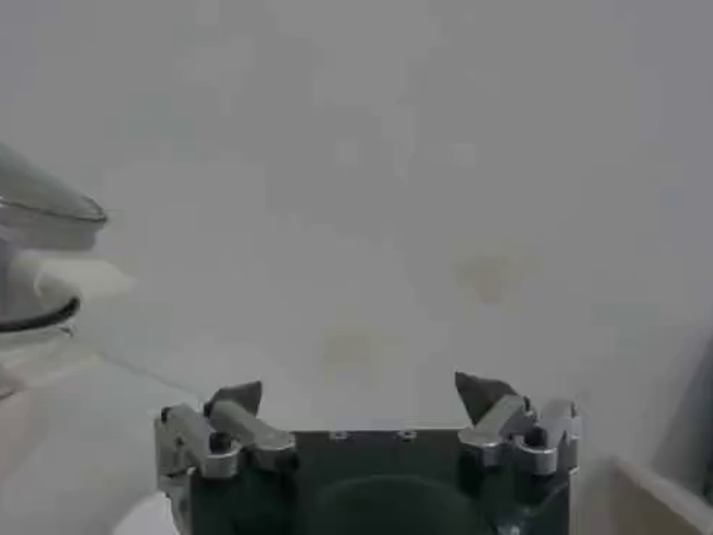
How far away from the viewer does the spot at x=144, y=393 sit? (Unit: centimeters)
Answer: Approx. 60.0 cm.
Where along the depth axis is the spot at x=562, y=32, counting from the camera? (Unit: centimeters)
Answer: Approx. 66.0 cm.
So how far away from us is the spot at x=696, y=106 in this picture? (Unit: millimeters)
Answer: Approx. 682 mm.
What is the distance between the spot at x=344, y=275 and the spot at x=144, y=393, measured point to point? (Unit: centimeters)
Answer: Approx. 30.9 cm.
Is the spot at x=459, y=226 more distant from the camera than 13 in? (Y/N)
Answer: Y.
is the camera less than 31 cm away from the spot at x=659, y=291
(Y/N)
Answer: N.
